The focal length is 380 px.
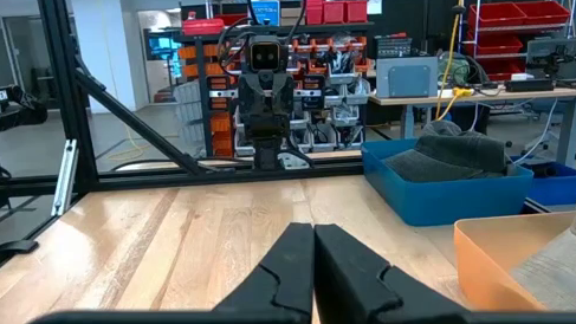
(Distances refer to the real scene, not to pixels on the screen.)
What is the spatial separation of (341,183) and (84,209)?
0.463m

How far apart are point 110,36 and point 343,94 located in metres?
3.495

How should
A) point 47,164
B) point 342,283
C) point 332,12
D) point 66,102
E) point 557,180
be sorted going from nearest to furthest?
point 342,283 < point 66,102 < point 332,12 < point 557,180 < point 47,164

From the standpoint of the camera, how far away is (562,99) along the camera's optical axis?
2747mm

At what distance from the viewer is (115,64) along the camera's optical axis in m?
4.605

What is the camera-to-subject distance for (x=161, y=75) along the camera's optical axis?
4.697 meters

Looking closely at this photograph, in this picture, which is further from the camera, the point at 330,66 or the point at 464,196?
the point at 330,66

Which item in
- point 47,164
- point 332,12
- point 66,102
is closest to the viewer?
point 66,102

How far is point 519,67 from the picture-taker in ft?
12.208

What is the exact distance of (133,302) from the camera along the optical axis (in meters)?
0.397

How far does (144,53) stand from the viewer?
4.639 m

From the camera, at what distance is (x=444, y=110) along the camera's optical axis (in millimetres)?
2698

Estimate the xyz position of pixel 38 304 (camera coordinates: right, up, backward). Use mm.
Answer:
(-268, -153, -397)

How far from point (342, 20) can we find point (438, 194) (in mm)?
1983

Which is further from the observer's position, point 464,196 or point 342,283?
point 464,196

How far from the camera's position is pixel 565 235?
1.091 feet

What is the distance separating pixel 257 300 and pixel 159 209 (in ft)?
2.019

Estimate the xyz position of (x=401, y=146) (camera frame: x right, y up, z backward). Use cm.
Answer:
(21.4, 3.0, -73.1)

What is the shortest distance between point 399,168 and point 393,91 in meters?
1.855

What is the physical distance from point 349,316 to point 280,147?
71.8 centimetres

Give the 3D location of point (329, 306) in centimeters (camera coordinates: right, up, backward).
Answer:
(0.9, -3.2, -8.4)

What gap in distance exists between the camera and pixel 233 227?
56.6 centimetres

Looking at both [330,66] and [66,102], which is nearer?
[66,102]
